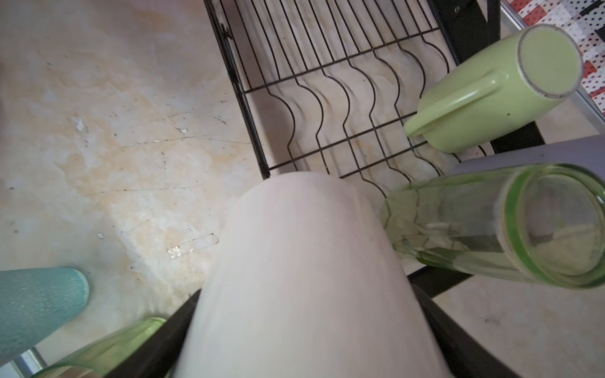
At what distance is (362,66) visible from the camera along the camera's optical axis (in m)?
0.27

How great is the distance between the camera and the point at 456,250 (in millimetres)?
154

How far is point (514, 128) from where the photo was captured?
0.649ft

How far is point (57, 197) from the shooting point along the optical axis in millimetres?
241

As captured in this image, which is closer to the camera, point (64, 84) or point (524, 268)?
point (524, 268)

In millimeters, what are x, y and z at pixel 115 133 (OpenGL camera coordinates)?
(-228, 59, -255)

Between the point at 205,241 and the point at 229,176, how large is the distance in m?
0.08

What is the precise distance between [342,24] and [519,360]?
0.46 m

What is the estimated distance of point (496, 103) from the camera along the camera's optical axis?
0.18 metres

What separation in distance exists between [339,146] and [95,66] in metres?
0.32

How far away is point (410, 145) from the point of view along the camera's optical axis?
0.26m

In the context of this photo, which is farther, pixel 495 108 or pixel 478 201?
pixel 495 108

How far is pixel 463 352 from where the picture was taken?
0.183ft

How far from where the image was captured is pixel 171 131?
261 millimetres

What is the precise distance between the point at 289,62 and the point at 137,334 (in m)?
0.32

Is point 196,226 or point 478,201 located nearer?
point 478,201

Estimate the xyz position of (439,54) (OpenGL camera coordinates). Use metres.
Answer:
(0.178, 0.162, -0.280)

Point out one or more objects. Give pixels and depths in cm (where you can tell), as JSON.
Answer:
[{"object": "tall green glass", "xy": [474, 235]}, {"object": "pale green mug", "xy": [491, 98], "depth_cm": 18.3}]
